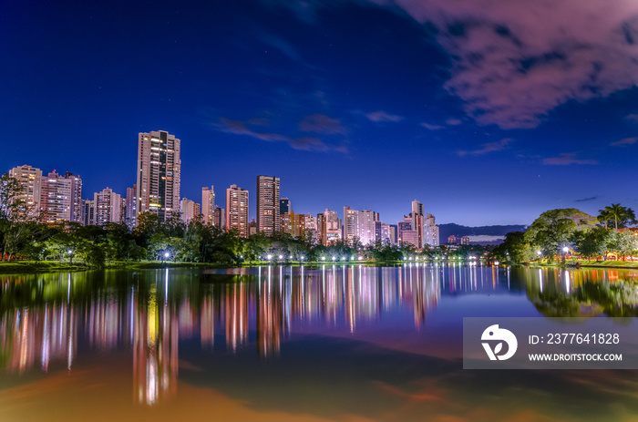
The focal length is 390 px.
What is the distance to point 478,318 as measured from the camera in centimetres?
1484

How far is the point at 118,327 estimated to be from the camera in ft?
41.4

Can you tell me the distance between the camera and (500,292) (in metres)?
25.1

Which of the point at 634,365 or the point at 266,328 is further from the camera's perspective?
the point at 266,328

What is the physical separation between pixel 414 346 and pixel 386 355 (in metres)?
1.26

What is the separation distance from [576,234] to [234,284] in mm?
60814

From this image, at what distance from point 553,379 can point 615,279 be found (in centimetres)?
3221

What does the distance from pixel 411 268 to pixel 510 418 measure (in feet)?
228

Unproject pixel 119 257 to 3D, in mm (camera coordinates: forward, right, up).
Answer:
(72000, -36305, -8474)

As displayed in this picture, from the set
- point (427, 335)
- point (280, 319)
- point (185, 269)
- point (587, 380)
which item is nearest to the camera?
point (587, 380)

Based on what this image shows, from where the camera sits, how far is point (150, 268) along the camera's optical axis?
202 ft

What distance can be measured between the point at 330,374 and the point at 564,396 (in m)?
4.19

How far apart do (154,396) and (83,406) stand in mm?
1057

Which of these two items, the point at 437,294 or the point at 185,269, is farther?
the point at 185,269

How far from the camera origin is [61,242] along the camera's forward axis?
5172cm

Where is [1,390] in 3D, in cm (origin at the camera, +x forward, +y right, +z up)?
(703, -565, -320)

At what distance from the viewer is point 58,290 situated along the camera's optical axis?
24281 millimetres

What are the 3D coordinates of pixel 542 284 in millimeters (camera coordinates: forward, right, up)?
(29422, 16669, -5500)

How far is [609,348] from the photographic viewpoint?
9.82 metres

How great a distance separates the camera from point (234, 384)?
739 cm

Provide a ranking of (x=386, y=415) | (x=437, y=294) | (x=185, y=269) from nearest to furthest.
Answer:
(x=386, y=415) < (x=437, y=294) < (x=185, y=269)

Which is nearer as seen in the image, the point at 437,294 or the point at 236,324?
the point at 236,324

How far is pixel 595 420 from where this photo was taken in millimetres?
5785
